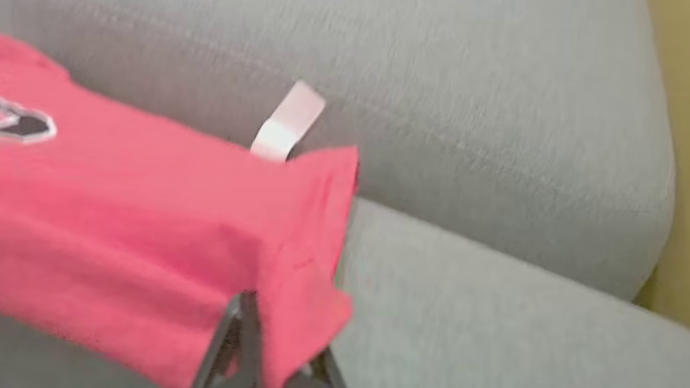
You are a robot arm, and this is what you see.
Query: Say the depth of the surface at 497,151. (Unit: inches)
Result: 15.1in
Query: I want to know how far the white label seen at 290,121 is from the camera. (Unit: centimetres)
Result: 37.3cm
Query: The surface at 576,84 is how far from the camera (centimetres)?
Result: 44.0cm
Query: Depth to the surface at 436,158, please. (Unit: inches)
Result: 15.0in
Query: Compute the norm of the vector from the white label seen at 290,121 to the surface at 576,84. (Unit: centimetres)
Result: 21.7cm
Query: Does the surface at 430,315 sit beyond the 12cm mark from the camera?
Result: yep
